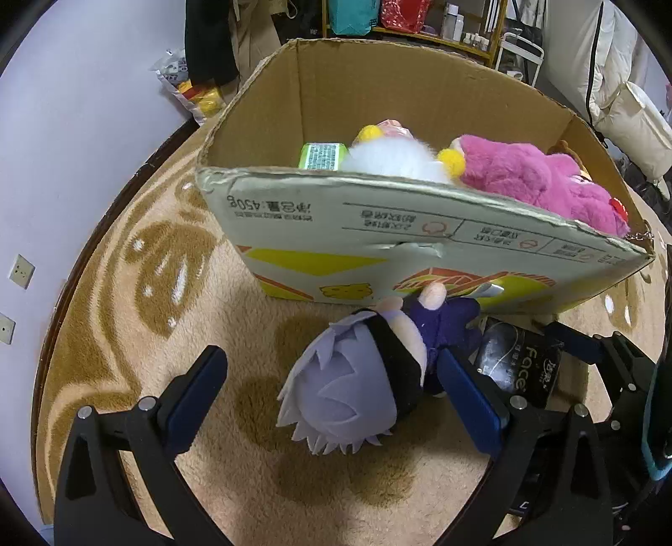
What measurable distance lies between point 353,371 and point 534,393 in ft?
0.410

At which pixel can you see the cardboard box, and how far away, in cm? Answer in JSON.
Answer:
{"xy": [378, 234], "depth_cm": 8.1}

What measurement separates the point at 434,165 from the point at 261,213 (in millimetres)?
84

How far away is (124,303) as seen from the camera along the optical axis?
16.5cm

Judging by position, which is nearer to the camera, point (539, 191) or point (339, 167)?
point (539, 191)

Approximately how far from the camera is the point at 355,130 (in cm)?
19.2

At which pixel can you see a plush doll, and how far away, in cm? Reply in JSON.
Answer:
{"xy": [370, 373], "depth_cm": 9.1}

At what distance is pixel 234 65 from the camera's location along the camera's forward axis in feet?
2.300

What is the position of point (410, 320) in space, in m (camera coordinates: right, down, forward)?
(0.035, 0.021, 0.112)

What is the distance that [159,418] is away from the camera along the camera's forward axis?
56 millimetres

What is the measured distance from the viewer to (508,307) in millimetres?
144

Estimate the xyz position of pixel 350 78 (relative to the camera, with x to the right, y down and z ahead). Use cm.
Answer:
(1.3, -14.0, 14.7)

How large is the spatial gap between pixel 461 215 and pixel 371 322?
0.054 metres

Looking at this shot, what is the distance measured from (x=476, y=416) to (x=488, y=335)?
0.266 feet

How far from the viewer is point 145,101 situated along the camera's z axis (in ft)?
2.104

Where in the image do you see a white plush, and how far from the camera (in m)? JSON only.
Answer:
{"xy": [395, 155], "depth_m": 0.108}

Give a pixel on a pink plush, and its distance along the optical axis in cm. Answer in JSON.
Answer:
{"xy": [529, 177], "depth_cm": 8.8}

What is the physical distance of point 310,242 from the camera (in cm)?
9.1

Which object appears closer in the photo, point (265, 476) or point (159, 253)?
point (265, 476)

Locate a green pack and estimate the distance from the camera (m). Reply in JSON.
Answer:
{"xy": [323, 155], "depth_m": 0.135}

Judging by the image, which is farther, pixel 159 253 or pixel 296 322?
pixel 159 253

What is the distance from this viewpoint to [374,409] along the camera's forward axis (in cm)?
9.2
